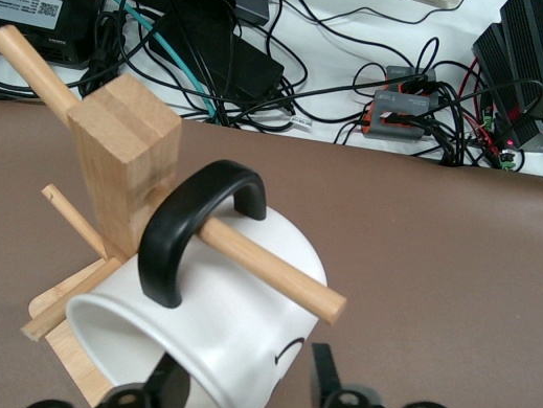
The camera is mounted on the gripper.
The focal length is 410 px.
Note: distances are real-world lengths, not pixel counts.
distance from pixel <451, 24> to pixel <288, 217> is roughly 59.3 cm
The estimated distance from pixel <390, 320> to pixel <152, 118> is 44.3 cm.
Pixel <451, 24> is at a depth of 82.6 cm.
The distance from the camera to pixel <423, 378> is 47.0 cm.
Depth-wise, of pixel <390, 320> and pixel <455, 214>, the nearer is pixel <390, 320>.
Pixel <152, 118> is at a depth of 12.8 cm.
